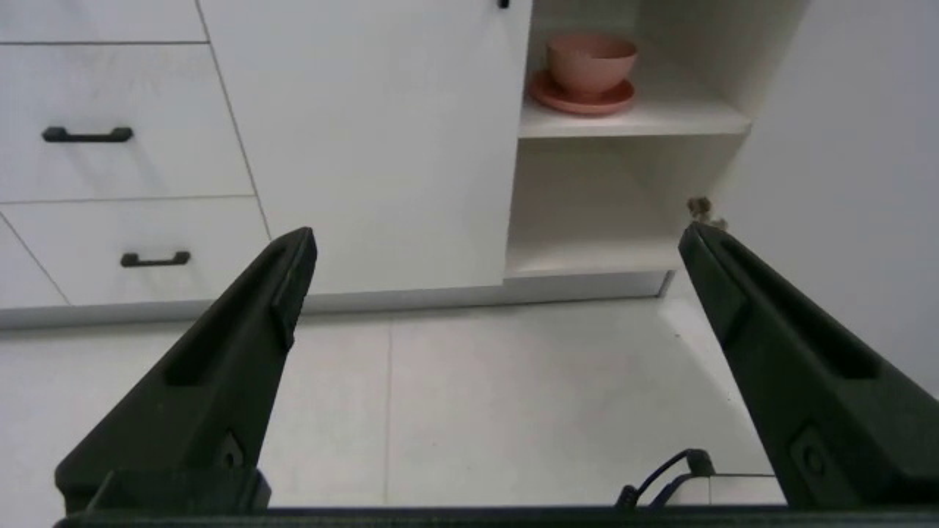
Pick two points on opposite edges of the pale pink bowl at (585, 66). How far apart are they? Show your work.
Real size ≈ 12.3 cm
Opposite edges: (549, 66), (631, 66)
Size in pixels = 631 − 549 = 82 px
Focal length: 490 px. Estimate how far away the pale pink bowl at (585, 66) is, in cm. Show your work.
Depth = focal length × real size / size in pixels = 490 × 12.3 / 82 = 73.5 cm
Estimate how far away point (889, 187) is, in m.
0.572
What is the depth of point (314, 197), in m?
0.713
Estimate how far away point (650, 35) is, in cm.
101.1
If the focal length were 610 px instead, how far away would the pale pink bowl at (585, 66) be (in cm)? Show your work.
Depth = focal length × real size / size in pixels = 610 × 12.3 / 82 = 91.5 cm
